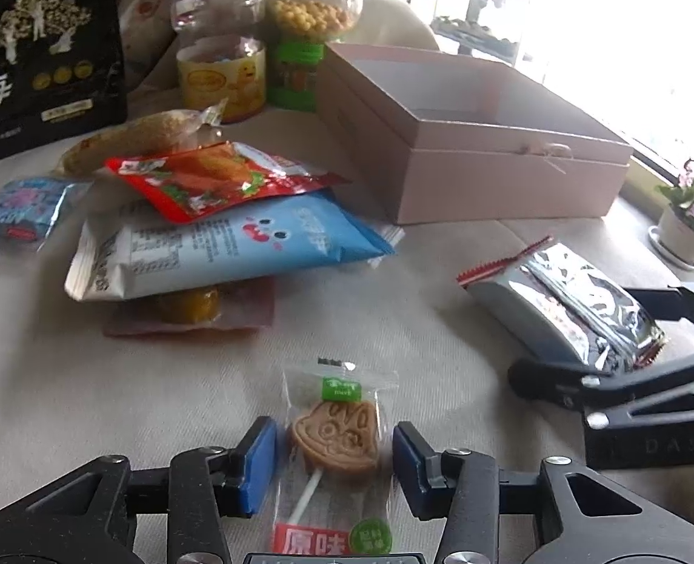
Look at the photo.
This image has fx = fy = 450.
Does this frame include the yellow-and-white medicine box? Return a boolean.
false

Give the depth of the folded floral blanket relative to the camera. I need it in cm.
not visible

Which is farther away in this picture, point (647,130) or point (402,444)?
point (647,130)

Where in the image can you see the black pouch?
(4,73)

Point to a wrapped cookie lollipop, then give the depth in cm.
(337,436), 14.5 cm

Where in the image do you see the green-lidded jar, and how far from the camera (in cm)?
(313,30), 37.2 cm

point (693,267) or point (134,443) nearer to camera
point (134,443)

